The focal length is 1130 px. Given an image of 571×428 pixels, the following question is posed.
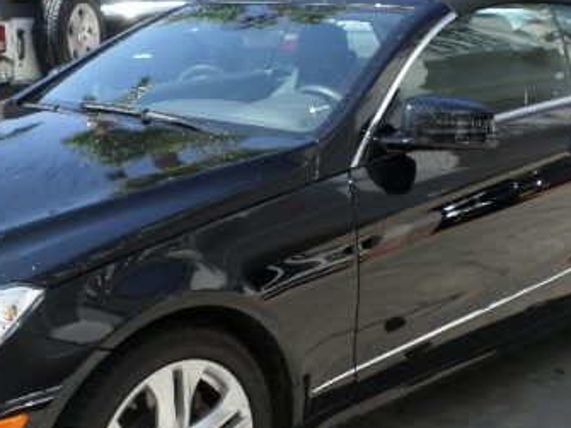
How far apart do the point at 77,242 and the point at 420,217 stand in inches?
47.4

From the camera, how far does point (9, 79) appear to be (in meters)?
8.48

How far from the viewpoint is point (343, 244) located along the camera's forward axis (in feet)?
10.7

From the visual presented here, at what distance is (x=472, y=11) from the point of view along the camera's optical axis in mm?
4013

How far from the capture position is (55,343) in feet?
8.51

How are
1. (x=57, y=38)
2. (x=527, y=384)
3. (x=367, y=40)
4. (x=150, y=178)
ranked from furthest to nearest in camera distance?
(x=57, y=38), (x=527, y=384), (x=367, y=40), (x=150, y=178)

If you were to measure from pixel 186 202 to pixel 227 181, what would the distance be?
0.17m

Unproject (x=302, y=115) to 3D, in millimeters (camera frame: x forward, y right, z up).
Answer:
(3544, 52, 309)

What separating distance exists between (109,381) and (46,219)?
46cm

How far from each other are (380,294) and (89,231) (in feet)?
3.30

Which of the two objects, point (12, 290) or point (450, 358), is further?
point (450, 358)

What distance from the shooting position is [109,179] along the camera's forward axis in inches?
123

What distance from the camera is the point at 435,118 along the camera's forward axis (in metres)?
3.41

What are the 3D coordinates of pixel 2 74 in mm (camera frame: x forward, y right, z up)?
(8394, -2126, 1051)

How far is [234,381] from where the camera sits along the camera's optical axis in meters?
3.01

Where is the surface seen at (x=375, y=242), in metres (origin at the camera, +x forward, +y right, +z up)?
(3.37, 0.27, -0.09)

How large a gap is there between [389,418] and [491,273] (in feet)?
2.35

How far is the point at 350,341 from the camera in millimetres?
3341

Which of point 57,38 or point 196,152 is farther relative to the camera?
point 57,38

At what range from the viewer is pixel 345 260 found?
3.27 m

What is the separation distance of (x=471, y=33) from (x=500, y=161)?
476 mm

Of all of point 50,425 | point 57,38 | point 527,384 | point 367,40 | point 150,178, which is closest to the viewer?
point 50,425

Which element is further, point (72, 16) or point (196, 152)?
point (72, 16)
